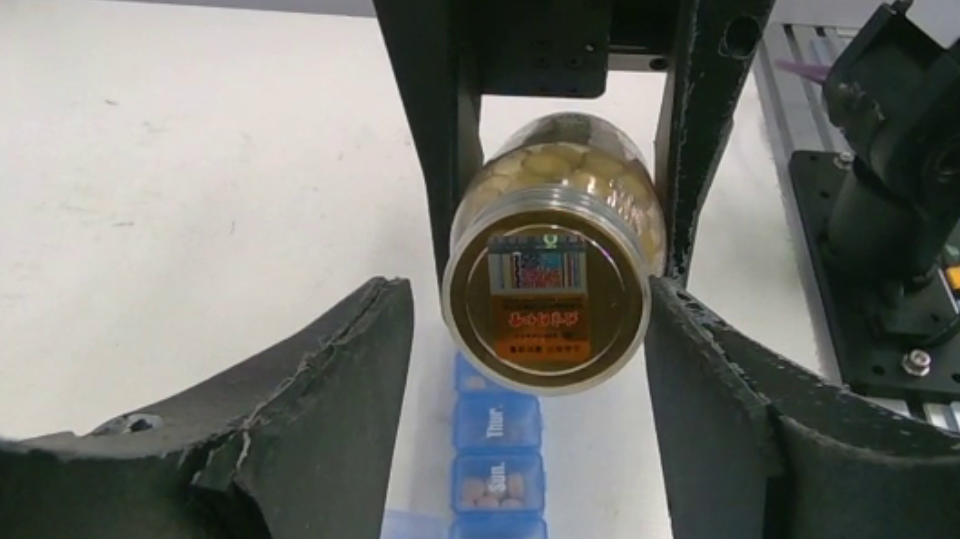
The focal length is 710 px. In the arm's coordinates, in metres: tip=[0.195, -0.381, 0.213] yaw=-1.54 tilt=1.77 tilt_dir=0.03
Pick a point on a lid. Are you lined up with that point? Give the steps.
Lid: at (545, 284)
Going straight down, the gripper lands at: (524, 294)
Gap right in the image: about 0.005 m
Gap up in the image: about -0.007 m
Image right, in the arm's axes = (cos(yaw), sin(yaw)) = (cos(-1.54), sin(-1.54)) = (0.031, -1.000)
Image up, in the arm's axes = (-sin(yaw), cos(yaw)) = (1.000, 0.031)
Move = gap right * image right + gap up * image up = 0.005 * (0.031, -1.000) + (-0.007) * (1.000, 0.031) = (-0.007, -0.005) m
Target = tip + move = (0.195, -0.381) + (-0.007, -0.005) = (0.188, -0.386) m
Length of the move = sqrt((-0.007)^2 + (-0.005)^2) = 0.009 m
Lined up (within 0.02 m)? 0.009 < 0.02, so yes
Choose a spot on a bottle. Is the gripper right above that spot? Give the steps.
Bottle: at (556, 236)
Going straight down, the gripper lands at: (524, 294)
Gap right in the image: about 0.007 m
Gap up in the image: about -0.003 m
Image right, in the arm's axes = (cos(yaw), sin(yaw)) = (cos(-1.54), sin(-1.54)) = (0.031, -1.000)
Image up, in the arm's axes = (-sin(yaw), cos(yaw)) = (1.000, 0.031)
Move = gap right * image right + gap up * image up = 0.007 * (0.031, -1.000) + (-0.003) * (1.000, 0.031) = (-0.003, -0.007) m
Target = tip + move = (0.195, -0.381) + (-0.003, -0.007) = (0.192, -0.388) m
Length of the move = sqrt((-0.003)^2 + (-0.007)^2) = 0.008 m
Lined up (within 0.02 m)? 0.008 < 0.02, so yes
